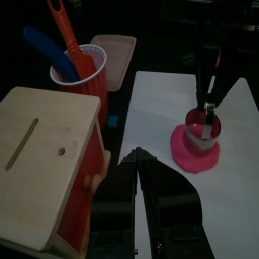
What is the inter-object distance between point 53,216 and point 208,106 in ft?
0.699

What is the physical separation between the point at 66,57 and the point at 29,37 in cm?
6.0

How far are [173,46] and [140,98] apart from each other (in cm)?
19.9

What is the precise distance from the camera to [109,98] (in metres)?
0.375

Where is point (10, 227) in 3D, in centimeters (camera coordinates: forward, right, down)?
(13.5, -10.4, 6.2)

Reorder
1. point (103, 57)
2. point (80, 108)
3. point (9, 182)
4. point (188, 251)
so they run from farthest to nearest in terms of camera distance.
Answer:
point (103, 57) → point (80, 108) → point (9, 182) → point (188, 251)

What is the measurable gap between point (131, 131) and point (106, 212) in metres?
0.251

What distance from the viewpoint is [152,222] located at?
0.105 meters

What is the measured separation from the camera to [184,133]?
0.885ft

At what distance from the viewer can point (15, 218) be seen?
0.138 meters

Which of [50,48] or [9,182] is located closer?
[9,182]

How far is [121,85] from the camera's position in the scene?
1.300 ft

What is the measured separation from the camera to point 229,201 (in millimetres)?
237

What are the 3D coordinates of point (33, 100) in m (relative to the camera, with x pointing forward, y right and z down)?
(0.219, -0.135, -0.033)

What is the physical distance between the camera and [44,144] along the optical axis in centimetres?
17.9

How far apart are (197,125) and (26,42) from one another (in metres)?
0.273

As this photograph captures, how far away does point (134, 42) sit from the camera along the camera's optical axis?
0.479m

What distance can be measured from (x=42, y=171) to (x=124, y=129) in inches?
7.29

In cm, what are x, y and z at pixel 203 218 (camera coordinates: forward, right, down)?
(22.8, 10.7, 9.4)

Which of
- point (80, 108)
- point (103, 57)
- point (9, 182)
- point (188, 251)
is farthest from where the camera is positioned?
point (103, 57)

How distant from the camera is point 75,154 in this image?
171 mm
